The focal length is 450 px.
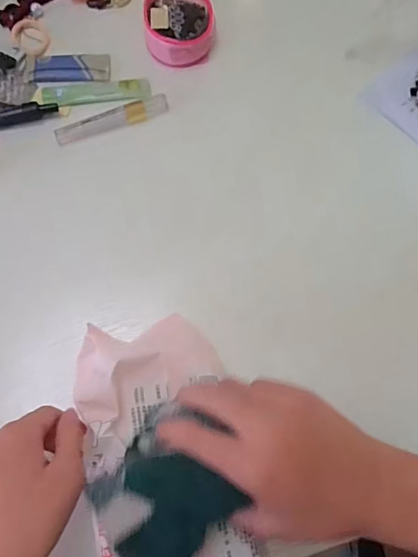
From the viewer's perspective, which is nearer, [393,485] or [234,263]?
[393,485]

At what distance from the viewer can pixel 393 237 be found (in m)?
0.515

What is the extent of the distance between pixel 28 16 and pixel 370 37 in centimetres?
39.5

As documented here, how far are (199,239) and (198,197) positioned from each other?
54 millimetres

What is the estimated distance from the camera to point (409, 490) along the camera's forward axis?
0.835 feet

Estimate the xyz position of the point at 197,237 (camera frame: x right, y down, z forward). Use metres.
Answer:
(-0.015, -0.054, 0.600)

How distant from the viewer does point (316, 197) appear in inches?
22.21

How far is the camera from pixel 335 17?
1.855 feet

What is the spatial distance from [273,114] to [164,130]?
0.459 feet

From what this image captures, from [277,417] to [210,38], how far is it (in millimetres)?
426

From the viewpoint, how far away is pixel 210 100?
59.1cm

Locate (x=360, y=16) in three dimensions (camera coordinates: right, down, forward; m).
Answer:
(0.178, -0.309, 0.553)

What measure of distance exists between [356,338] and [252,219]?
0.644ft

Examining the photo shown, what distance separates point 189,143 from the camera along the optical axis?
59.1cm

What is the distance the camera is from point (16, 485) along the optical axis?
0.852 ft

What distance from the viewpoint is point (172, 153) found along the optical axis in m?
0.589

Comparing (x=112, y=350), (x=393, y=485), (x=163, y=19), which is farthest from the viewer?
(x=163, y=19)

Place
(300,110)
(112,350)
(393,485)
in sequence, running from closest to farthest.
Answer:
(393,485) → (112,350) → (300,110)

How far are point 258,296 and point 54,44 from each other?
0.385 metres

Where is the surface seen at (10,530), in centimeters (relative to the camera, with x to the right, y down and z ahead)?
(-11.0, 13.9, 24.3)

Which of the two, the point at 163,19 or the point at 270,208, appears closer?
the point at 163,19

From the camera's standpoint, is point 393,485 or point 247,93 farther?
point 247,93

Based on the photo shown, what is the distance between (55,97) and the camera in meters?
0.495
